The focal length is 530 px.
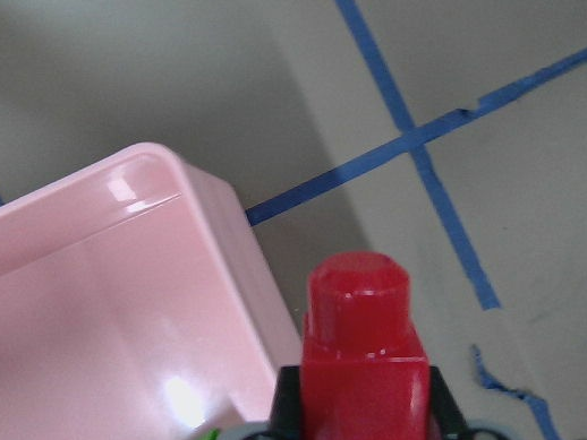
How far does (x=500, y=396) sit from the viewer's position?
291 mm

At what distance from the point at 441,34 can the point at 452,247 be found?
0.387 feet

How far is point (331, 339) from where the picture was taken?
0.133m

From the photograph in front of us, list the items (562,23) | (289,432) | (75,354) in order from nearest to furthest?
(289,432) → (562,23) → (75,354)

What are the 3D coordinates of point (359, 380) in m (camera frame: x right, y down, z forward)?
(0.016, 0.039, 0.129)

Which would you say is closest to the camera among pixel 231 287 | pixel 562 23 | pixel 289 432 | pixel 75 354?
pixel 289 432

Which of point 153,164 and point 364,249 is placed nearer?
point 153,164

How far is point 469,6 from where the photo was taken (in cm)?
28.2

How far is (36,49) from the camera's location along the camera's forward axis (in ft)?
1.044

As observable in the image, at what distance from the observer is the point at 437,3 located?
0.284 metres

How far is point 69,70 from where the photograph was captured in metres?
0.316

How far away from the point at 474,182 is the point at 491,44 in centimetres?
7.6

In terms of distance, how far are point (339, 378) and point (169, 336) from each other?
205 mm

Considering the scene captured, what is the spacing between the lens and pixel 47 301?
324mm

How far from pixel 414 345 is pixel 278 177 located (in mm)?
182

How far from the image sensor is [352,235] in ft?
0.975

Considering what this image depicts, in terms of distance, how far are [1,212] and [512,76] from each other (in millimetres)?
255

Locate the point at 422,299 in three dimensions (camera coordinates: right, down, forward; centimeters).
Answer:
(7.2, 4.5, 29.4)

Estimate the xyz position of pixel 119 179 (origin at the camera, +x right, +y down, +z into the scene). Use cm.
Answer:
(-7.3, -1.7, 22.6)

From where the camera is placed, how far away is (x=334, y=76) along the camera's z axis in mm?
294

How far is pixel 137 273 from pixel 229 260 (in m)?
0.122

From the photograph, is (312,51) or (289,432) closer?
(289,432)

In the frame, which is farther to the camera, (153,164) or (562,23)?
(562,23)
